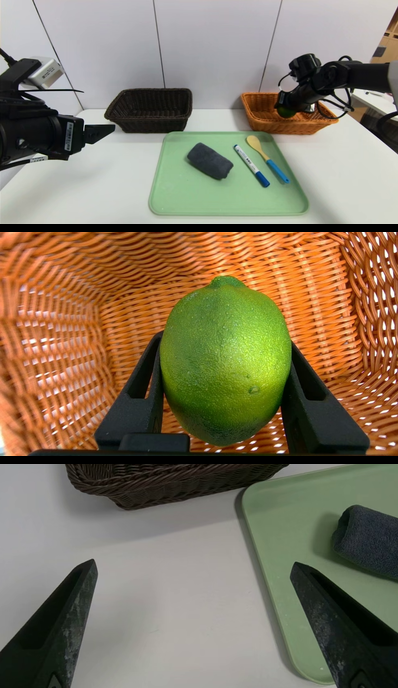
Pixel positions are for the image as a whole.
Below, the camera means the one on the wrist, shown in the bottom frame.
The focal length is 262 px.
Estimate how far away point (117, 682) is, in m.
0.30
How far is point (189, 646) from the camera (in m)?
0.31
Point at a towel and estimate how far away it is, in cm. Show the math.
Position in the image: (384, 543)
Edges: (377, 576), (396, 517)
Size in pixels = √((396 − 377)² + (576 − 517)²) = 62 px
Physical size ≈ 6.9 cm
Distance from the camera = focal length × physical size / size in pixels = 262 × 6.9 / 62 = 29.2 cm
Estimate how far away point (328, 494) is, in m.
0.36
